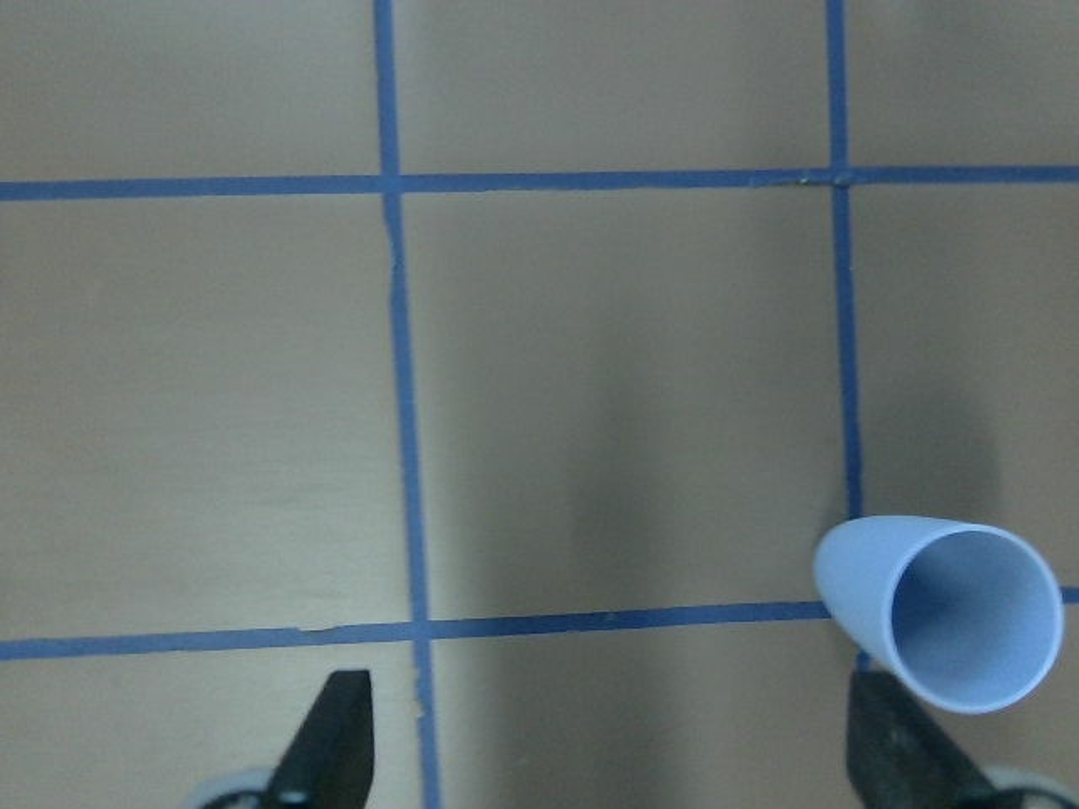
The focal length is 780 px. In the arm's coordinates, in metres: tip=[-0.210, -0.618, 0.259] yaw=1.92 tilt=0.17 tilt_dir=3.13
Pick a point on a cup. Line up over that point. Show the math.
Cup: pixel (953, 605)
Spot straight below the gripper: (542, 536)
Error right in the picture ≈ 0.210 m
Error up in the picture ≈ -0.037 m
Picture right, in the arm's axes = (cos(yaw), sin(yaw)) = (cos(1.92), sin(1.92)) = (-0.342, 0.940)
Picture up, in the arm's axes = (-sin(yaw), cos(yaw)) = (-0.940, -0.342)
Move = error right × picture right + error up × picture up = 0.210 × (-0.342, 0.940) + (-0.037) × (-0.940, -0.342) = (-0.037, 0.210) m
New position = tip + move = (-0.210, -0.618) + (-0.037, 0.210) = (-0.247, -0.408) m
Distance to move = √((-0.037)² + 0.210²) = 0.213 m
Lined up already (within 0.02 m)? 0.213 ≥ 0.02, so no
